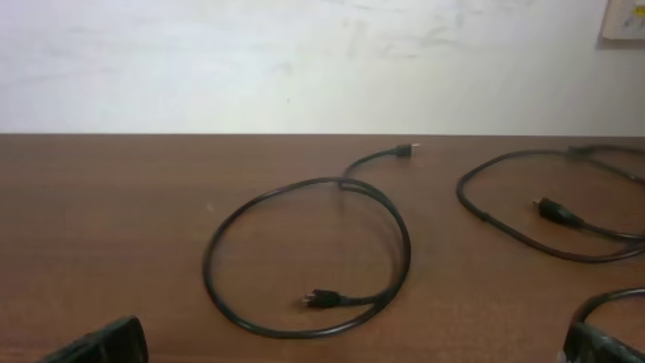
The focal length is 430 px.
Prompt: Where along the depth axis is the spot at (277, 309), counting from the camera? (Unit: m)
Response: about 0.332m

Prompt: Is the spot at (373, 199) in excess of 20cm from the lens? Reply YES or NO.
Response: YES

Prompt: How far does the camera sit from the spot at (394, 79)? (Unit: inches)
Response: about 23.0in

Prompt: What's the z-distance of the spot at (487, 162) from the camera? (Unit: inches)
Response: about 21.2in

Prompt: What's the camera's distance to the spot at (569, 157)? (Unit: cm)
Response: about 54.3cm

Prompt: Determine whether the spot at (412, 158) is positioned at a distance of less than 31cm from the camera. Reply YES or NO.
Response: NO

